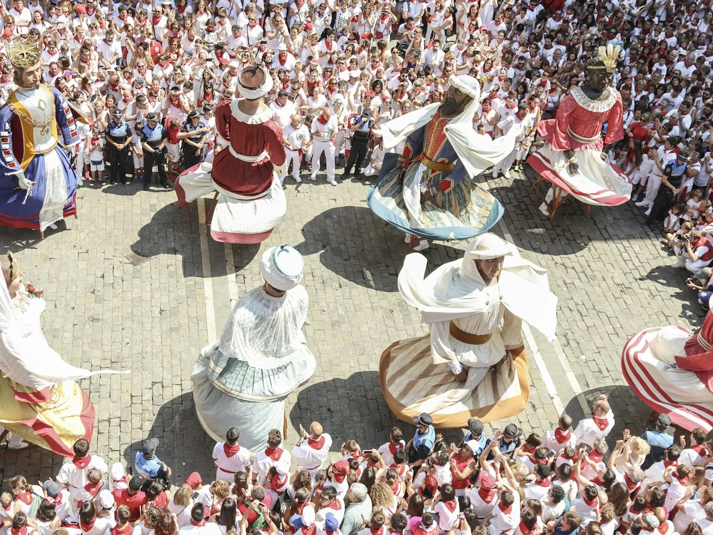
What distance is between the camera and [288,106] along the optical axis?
46.9ft

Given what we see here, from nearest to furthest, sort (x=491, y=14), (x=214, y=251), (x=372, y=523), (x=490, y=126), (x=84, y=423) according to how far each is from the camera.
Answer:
(x=372, y=523), (x=84, y=423), (x=214, y=251), (x=490, y=126), (x=491, y=14)

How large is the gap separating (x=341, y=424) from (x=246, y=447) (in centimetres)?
144

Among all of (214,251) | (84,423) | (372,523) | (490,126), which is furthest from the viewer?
(490,126)

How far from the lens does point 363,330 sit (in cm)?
1153

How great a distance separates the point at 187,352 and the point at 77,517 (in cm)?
333

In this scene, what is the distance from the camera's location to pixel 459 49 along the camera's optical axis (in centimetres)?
1796

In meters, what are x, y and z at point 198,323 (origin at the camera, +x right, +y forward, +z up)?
(-2.12, 11.19, -0.75)

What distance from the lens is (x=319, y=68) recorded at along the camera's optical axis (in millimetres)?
15879

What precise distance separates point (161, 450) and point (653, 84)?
41.8 feet

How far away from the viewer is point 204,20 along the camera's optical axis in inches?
668

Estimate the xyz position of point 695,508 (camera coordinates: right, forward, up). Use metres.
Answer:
(3.20, 8.02, -2.27)

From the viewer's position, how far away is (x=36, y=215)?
1180 cm

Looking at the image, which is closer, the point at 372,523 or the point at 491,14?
the point at 372,523

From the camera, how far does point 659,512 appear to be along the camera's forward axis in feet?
25.7

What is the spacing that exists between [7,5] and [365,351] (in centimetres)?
1080

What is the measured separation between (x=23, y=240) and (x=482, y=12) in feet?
39.5

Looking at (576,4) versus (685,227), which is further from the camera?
(576,4)

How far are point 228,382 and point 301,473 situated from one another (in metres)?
1.46

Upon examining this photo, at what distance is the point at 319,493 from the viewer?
7.52 metres

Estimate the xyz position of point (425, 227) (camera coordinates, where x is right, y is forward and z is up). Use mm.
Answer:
(1003, 12276, 581)

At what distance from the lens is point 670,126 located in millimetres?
15769

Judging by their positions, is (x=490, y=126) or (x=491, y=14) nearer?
(x=490, y=126)
